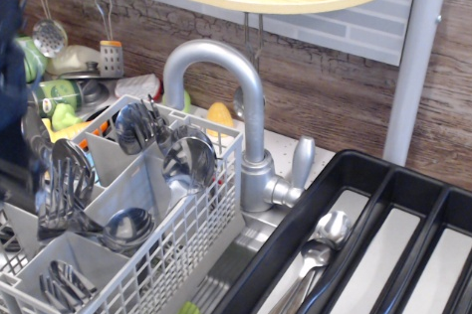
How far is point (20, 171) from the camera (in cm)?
32.6
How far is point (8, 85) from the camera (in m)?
0.327
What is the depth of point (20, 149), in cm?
33.6
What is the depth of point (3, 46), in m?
0.298
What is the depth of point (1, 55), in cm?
29.9
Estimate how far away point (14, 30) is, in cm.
30.5
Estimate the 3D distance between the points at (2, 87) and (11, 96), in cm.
1.1
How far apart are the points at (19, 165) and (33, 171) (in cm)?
0.8
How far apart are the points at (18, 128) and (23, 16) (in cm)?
6.5
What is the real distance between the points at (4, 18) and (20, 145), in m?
0.074
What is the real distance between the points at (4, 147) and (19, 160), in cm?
1.2
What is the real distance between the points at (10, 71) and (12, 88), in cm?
1.2
